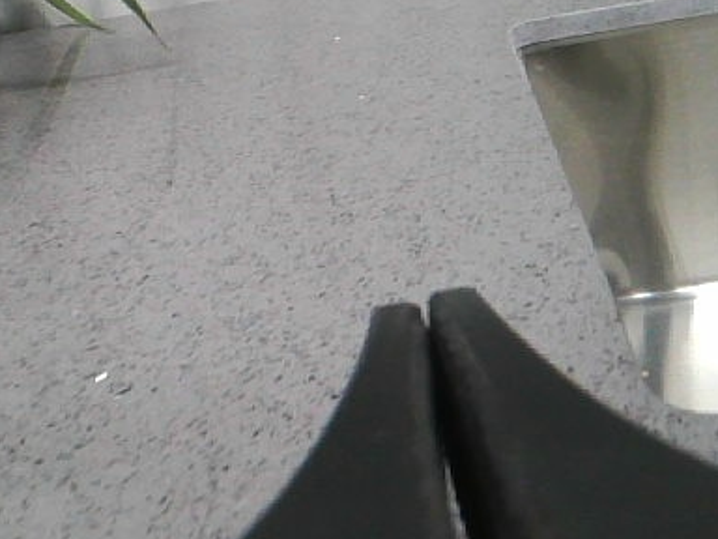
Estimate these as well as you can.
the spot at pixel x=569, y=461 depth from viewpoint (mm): 74
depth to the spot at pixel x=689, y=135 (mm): 541
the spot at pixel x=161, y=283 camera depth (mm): 348
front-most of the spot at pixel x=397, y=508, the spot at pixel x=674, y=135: spot at pixel x=397, y=508
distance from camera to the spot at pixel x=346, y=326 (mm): 309
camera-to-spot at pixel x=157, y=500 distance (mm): 254
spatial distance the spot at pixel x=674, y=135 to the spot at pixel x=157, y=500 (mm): 398
